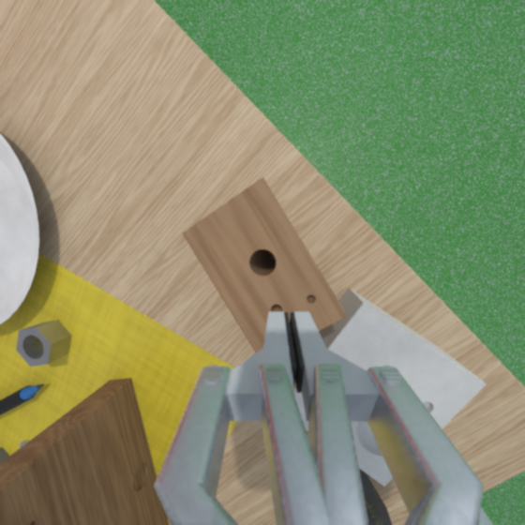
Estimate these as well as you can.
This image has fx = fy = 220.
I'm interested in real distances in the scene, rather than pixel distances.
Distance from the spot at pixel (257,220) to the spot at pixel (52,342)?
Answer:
0.25 m.
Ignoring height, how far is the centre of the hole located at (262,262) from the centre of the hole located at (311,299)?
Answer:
0.03 m.
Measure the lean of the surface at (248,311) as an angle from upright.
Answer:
90°.
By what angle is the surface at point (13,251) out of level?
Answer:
0°.
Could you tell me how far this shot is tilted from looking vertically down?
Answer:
11°.
